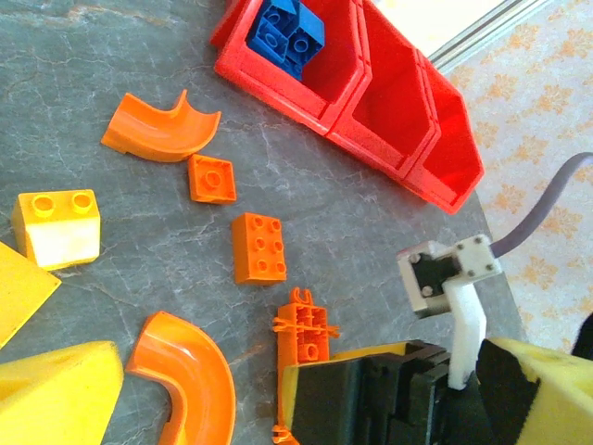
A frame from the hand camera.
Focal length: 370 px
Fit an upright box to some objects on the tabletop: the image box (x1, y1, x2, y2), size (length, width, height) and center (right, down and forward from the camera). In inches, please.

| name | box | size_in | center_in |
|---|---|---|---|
| orange curved track piece | [101, 90, 221, 162] | [2.5, 2.4, 0.7] | [-3.5, -2.5, 9.8] |
| orange toy connector | [232, 213, 287, 285] | [1.9, 1.2, 0.9] | [-1.1, 0.8, 10.3] |

